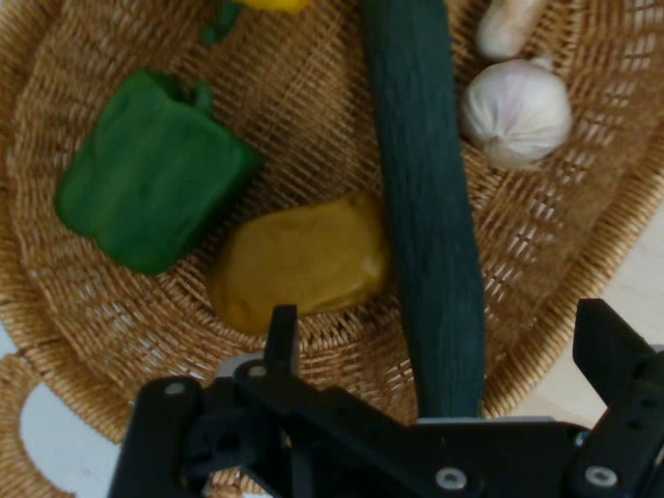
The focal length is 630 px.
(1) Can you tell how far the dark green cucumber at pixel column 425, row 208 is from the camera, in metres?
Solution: 0.261 m
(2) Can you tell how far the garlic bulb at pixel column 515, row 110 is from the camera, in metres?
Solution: 0.281 m
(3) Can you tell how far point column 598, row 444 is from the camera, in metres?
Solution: 0.103 m
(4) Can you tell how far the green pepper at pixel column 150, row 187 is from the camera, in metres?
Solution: 0.264 m
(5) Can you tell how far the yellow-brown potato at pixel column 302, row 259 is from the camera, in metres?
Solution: 0.278 m
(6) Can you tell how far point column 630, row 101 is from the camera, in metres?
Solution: 0.295 m
